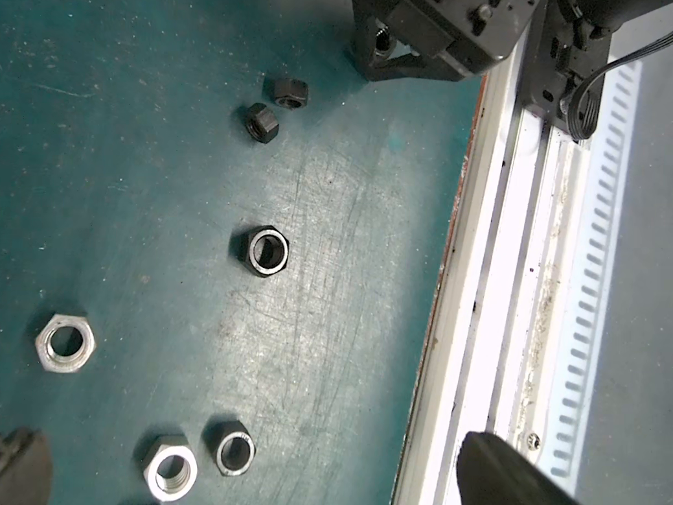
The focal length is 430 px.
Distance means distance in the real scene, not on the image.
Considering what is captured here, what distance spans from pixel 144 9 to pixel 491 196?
0.24m

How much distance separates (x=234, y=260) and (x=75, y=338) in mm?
85

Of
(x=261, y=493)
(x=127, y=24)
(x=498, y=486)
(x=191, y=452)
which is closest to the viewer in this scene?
(x=498, y=486)

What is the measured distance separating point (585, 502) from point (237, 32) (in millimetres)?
378

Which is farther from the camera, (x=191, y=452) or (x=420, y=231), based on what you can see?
(x=420, y=231)

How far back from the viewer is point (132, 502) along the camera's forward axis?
0.21 metres

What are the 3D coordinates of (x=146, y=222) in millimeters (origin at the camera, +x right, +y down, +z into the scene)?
(-96, -14, 204)

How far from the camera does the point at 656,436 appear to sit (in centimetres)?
40.0

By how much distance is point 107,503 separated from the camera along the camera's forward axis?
0.20 meters

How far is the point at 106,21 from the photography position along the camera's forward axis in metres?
0.19

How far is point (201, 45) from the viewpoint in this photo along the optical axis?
0.21 metres

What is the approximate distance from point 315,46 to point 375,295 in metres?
0.14

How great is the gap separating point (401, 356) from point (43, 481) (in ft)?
0.72

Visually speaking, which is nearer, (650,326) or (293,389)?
(293,389)

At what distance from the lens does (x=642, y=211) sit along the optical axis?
395mm

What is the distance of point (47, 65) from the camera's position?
0.18 metres

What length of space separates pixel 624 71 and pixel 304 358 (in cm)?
33.5

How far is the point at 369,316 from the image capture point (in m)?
0.27

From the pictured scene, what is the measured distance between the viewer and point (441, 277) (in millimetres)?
299

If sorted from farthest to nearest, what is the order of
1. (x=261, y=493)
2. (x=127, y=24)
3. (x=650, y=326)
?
(x=650, y=326), (x=261, y=493), (x=127, y=24)

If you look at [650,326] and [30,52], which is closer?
[30,52]

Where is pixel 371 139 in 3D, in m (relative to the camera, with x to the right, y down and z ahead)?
(0.019, -0.066, 0.271)

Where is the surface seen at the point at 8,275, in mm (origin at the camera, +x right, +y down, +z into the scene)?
(-148, 11, 174)
